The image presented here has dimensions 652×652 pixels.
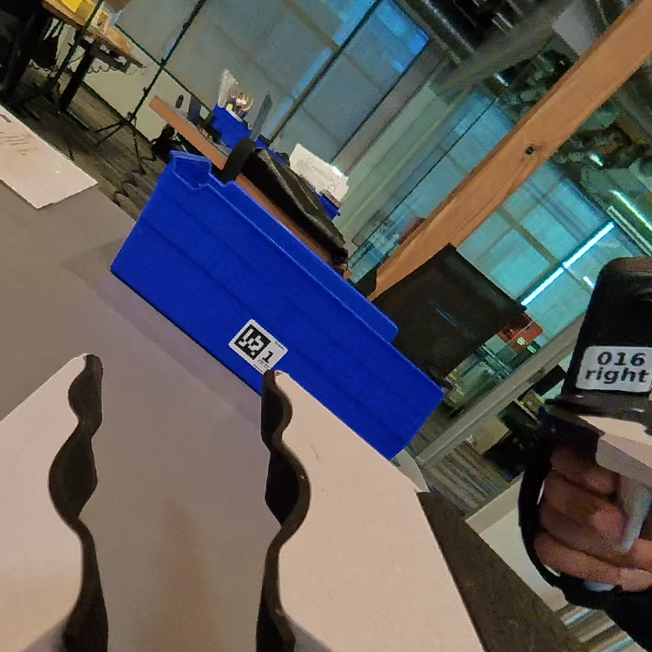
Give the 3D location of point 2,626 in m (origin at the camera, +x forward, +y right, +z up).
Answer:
(0.057, -0.040, -0.037)

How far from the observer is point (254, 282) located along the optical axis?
0.447 m

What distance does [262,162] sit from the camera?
1634 millimetres

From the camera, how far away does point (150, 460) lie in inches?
10.61

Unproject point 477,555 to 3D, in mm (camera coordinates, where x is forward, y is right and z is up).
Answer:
(84, 20, -33)

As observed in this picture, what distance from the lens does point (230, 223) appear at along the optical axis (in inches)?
17.00

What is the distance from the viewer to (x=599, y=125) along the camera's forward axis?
558.2 centimetres

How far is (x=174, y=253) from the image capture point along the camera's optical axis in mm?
439

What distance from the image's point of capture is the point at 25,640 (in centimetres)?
5.6

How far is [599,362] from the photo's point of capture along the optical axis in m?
0.396

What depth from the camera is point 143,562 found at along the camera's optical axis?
0.205 m
